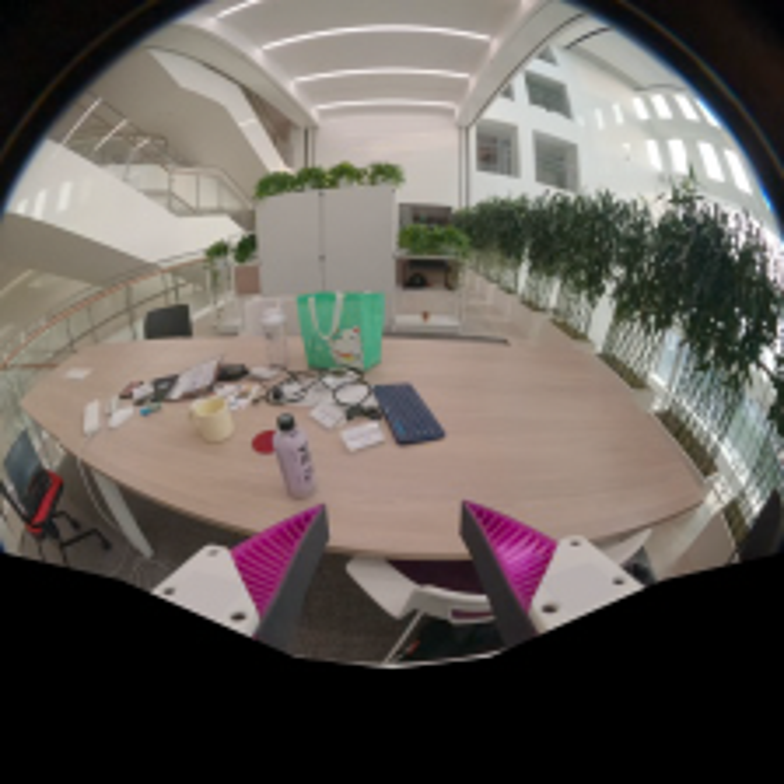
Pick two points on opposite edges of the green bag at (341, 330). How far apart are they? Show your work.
Real span ≈ 23.6 cm
Endpoints: (341, 295), (341, 365)
Span in pixels = 365 - 295 = 70 px
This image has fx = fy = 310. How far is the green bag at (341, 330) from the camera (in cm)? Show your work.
Depth = focal length × real span / span in pixels = 310 × 23.6 / 70 = 104.5 cm
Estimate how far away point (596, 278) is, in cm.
231.0
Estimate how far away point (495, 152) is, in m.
5.24
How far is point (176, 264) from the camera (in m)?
3.86
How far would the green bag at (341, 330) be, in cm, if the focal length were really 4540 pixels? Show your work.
Depth = focal length × real span / span in pixels = 4540 × 23.6 / 70 = 1530.6 cm
